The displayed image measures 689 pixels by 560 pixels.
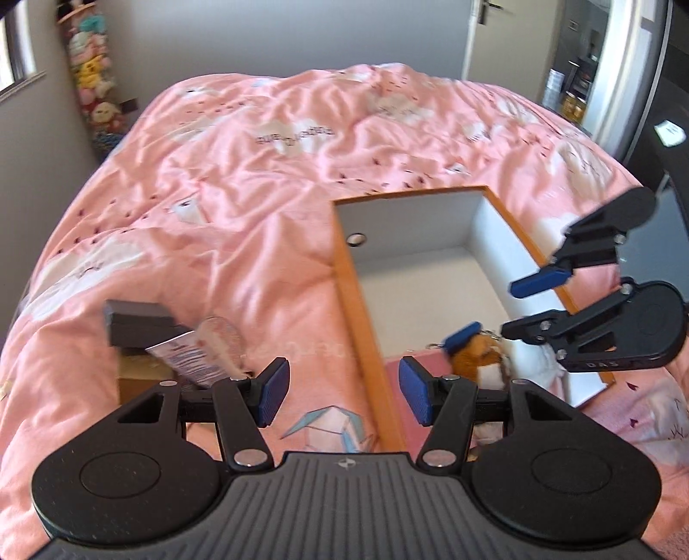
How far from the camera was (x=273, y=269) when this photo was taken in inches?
15.62

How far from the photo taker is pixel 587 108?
2312 mm

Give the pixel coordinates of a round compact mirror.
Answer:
(223, 336)

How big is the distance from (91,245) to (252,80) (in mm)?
900

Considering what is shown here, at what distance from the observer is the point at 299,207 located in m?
0.457

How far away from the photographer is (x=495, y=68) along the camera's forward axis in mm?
1705

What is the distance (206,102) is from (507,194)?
0.890 metres

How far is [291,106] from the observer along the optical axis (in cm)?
66.3

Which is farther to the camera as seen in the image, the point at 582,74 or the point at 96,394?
the point at 582,74

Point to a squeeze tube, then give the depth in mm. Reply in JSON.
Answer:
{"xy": [189, 357], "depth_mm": 260}

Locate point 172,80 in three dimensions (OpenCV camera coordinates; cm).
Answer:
(-110.0, -132.0, 151.1)

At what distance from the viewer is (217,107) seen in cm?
79.9

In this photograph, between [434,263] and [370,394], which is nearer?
[370,394]

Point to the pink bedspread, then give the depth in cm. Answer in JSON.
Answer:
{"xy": [258, 181], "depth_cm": 53.0}

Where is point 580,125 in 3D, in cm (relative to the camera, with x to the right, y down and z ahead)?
(263.9, -183.4, 255.4)

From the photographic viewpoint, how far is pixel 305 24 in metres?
1.441

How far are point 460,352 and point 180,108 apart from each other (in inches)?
38.91

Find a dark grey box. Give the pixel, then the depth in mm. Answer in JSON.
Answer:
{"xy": [137, 323], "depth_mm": 264}

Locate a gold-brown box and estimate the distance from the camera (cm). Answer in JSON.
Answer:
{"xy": [141, 379], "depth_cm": 25.2}

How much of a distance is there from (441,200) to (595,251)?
0.247 m

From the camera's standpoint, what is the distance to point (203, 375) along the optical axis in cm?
27.7

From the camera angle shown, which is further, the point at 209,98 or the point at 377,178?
the point at 209,98
